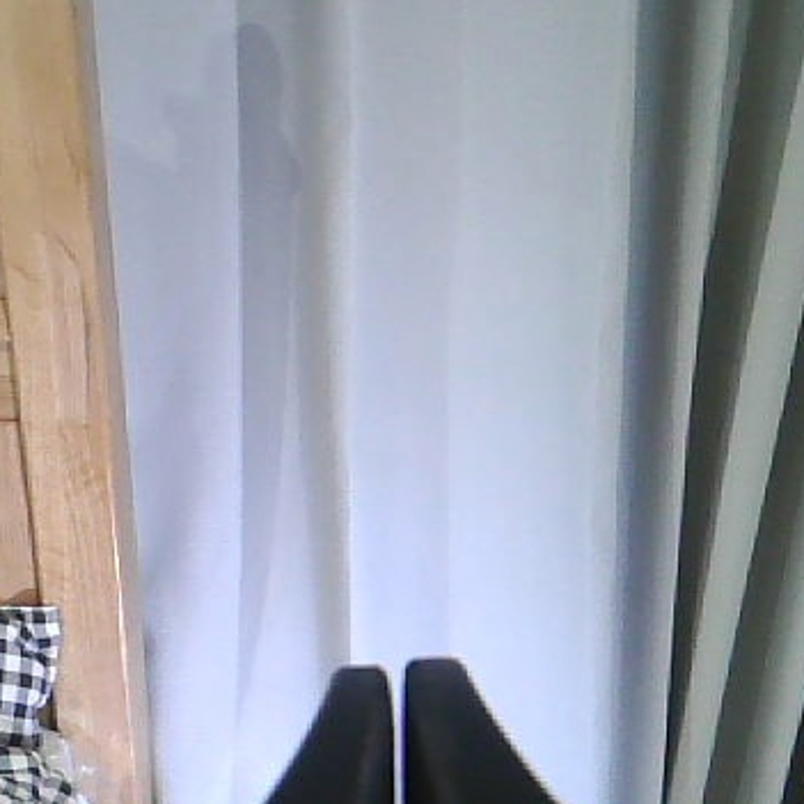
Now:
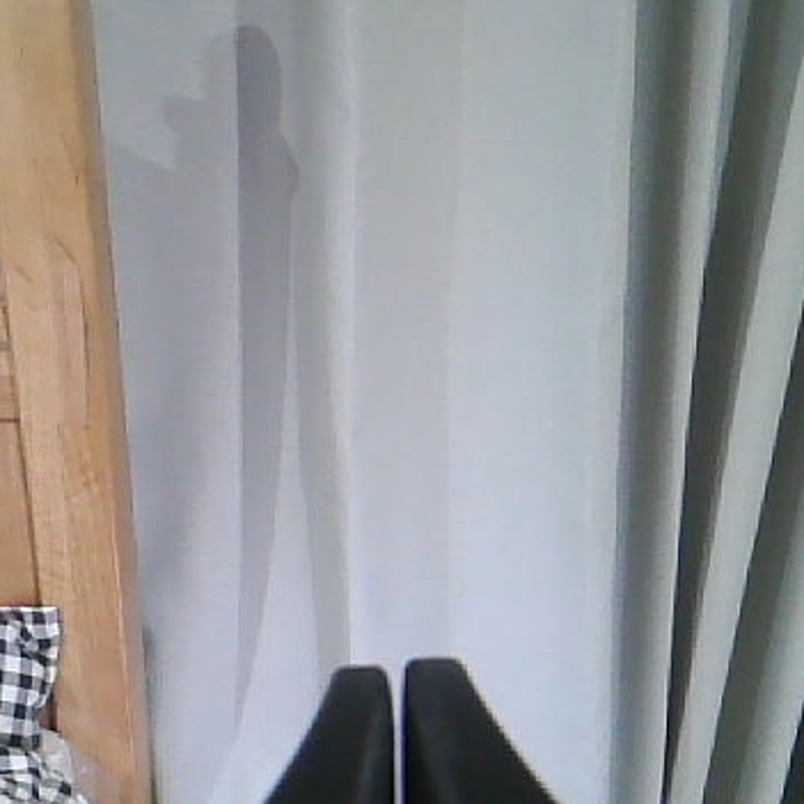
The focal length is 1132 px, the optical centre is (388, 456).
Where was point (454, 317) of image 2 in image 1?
[455, 317]
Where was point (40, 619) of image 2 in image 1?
[40, 618]
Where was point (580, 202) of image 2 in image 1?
[581, 203]
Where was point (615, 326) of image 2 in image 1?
[616, 326]
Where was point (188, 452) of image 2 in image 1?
[189, 452]
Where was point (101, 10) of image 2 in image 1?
[102, 9]
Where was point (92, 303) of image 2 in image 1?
[93, 302]
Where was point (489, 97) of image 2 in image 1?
[490, 97]
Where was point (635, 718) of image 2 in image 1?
[635, 718]
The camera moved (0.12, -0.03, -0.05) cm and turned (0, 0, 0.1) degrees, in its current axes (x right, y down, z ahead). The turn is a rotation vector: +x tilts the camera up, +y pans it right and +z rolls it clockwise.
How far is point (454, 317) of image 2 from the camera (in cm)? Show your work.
Match in image 1: (455, 317)
Lens distortion: small
Corrected for the turn = (455, 317) rotated by (0, 0, -0.1) degrees = (455, 317)
Disparity in x = 455 - 454 = 1 px, too small to triangulate
Depth ~ 90.0 cm
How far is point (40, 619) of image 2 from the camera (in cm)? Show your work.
Match in image 1: (40, 618)
Lens distortion: small
Corrected for the turn = (40, 618) rotated by (0, 0, -0.1) degrees = (40, 619)
Disparity in x = 40 - 40 = 0 px, too small to triangulate
Depth ~ 84.1 cm
